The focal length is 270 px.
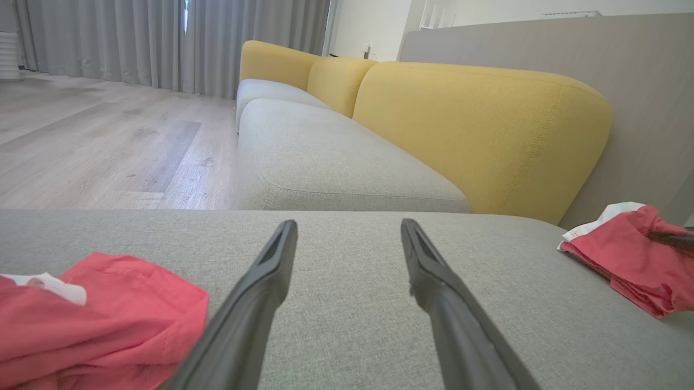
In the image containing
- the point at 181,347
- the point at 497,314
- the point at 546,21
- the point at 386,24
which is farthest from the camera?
the point at 386,24

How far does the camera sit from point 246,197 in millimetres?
543

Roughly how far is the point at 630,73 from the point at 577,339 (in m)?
0.86

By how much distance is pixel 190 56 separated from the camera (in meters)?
2.75

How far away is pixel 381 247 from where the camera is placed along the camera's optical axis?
11.58 inches

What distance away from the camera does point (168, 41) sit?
2.64 m

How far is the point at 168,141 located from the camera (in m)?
1.47

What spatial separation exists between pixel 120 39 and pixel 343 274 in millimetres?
3615

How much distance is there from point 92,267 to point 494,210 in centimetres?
78.1

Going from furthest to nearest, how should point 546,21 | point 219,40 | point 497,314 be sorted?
point 219,40 → point 546,21 → point 497,314

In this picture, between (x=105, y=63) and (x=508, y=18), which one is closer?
(x=508, y=18)

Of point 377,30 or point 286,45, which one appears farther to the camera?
point 286,45

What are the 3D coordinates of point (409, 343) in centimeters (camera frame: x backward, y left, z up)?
(-18.6, -4.4, -9.6)

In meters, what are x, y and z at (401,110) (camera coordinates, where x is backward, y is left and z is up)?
(-1.104, -0.226, 0.405)

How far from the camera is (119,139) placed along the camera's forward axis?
4.407 ft

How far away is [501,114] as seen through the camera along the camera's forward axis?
2.255 ft

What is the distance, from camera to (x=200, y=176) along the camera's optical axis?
119.0 cm

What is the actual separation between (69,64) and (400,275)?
3803mm

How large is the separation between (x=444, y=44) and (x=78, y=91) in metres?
2.73

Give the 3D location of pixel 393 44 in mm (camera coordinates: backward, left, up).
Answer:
(-1736, -305, 1087)

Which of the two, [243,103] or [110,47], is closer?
[243,103]

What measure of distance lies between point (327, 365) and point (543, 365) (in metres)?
0.17

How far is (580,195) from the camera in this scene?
0.76 metres
